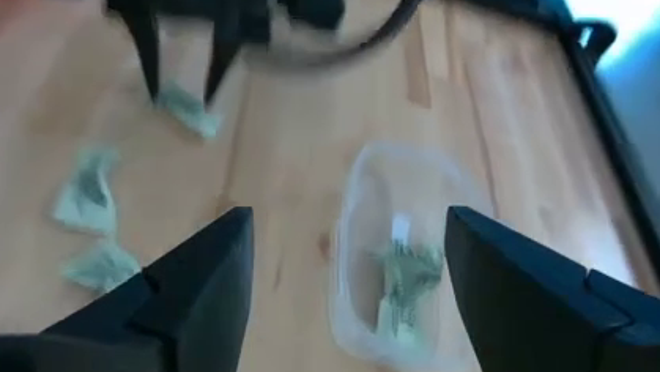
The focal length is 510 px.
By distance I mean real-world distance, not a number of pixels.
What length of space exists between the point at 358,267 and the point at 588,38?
1.535 ft

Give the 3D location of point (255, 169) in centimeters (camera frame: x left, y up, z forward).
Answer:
(5.2, 1.2, 36.0)

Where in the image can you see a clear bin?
[408, 279]

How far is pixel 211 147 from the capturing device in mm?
358

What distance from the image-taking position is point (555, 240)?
0.41m

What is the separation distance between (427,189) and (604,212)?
0.17 metres

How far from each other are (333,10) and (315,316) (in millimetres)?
186

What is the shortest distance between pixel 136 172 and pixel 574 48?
0.51 meters

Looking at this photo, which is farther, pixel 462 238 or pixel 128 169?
pixel 128 169

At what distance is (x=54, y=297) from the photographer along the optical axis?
0.879 ft

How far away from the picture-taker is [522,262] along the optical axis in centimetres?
8.1

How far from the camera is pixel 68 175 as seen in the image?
309mm

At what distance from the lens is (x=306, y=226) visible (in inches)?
13.59

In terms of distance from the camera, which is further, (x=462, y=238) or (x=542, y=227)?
(x=542, y=227)

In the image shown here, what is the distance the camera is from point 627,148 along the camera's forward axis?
498 millimetres

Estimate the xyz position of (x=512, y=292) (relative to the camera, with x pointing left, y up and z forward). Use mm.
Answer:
(-28, -16, 82)

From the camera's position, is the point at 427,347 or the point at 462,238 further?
the point at 427,347

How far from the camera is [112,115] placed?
34.6 cm
